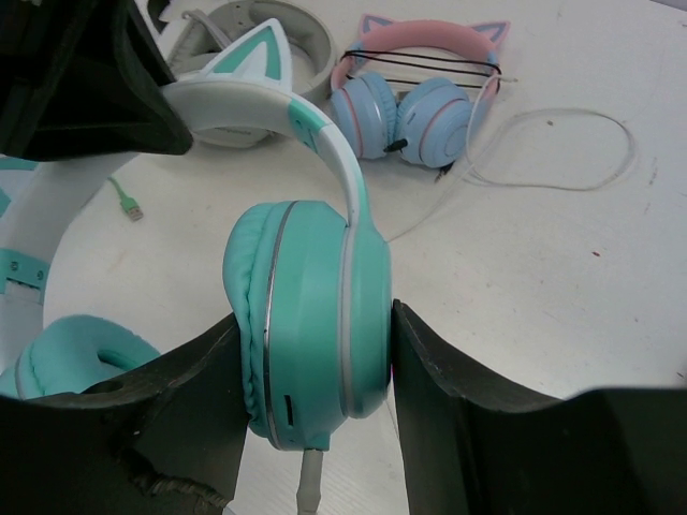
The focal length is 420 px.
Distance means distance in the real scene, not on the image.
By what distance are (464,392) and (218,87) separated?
0.583ft

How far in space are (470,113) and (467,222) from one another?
10.2 centimetres

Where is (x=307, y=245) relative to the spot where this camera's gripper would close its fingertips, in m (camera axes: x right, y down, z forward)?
(-0.004, -0.022, -0.025)

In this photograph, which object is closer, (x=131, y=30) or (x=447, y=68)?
(x=131, y=30)

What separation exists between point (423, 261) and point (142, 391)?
0.351 metres

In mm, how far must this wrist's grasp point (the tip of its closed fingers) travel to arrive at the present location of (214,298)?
292

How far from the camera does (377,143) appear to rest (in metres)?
0.396

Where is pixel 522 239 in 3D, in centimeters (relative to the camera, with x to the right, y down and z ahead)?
(17.0, -2.3, 39.9)

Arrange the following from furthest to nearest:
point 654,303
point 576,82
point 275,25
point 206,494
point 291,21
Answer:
point 291,21 > point 576,82 > point 654,303 > point 275,25 > point 206,494

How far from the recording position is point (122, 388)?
2.82 inches

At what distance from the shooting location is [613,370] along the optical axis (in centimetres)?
34.7

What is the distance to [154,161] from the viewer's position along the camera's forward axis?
48.6 centimetres

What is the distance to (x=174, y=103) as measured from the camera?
202 mm

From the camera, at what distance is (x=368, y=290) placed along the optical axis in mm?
123

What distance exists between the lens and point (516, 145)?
43.7 cm

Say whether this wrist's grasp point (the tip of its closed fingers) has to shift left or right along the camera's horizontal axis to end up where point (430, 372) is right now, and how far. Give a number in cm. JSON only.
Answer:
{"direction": "right", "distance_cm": 2.4}

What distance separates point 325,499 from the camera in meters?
0.337

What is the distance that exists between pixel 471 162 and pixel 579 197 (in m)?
0.109

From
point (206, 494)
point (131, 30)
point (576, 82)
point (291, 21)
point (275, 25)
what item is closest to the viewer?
point (206, 494)

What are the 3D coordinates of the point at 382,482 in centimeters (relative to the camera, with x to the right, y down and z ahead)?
(3.1, 17.6, 33.7)

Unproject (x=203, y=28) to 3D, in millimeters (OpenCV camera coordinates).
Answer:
(-144, -242, 427)

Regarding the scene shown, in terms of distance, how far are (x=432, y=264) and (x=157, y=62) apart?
28.5 centimetres

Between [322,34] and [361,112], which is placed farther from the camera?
[322,34]

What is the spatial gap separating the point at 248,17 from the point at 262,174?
0.666ft

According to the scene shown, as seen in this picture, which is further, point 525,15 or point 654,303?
point 525,15

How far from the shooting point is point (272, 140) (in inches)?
18.77

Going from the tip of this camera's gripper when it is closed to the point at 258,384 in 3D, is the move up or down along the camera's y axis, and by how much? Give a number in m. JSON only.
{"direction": "down", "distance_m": 0.018}
